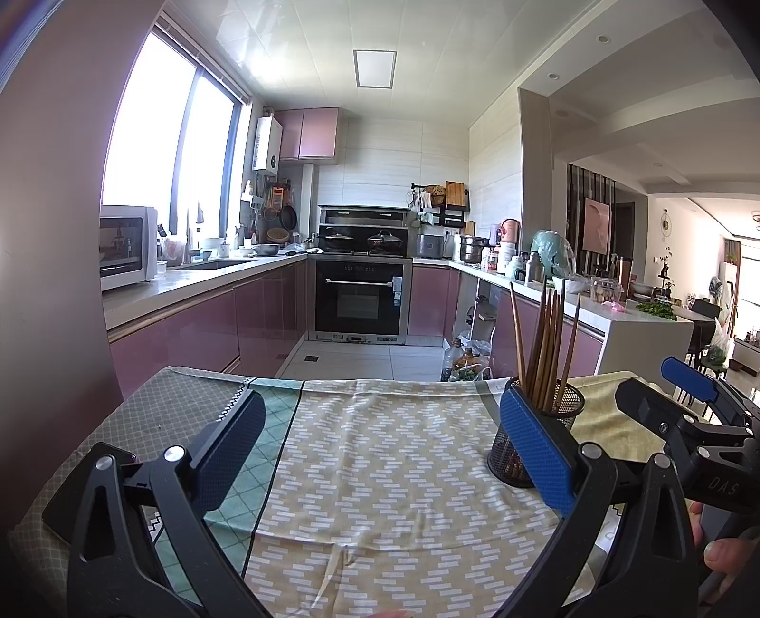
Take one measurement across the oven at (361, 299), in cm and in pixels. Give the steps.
Actual size ≈ 87.0 cm
Endpoints: (310, 297), (409, 301)
Size in the image = √((409 − 310)² + (301 − 297)²) = 99 px
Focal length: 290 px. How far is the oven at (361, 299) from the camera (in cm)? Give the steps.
Depth = focal length × actual size / size in the image = 290 × 87.0 / 99 = 254.8 cm
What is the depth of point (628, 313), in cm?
74.6
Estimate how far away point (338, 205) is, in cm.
280.1
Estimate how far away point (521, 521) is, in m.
0.194
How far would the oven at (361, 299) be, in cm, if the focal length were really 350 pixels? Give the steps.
Depth = focal length × actual size / size in the image = 350 × 87.0 / 99 = 307.6 cm
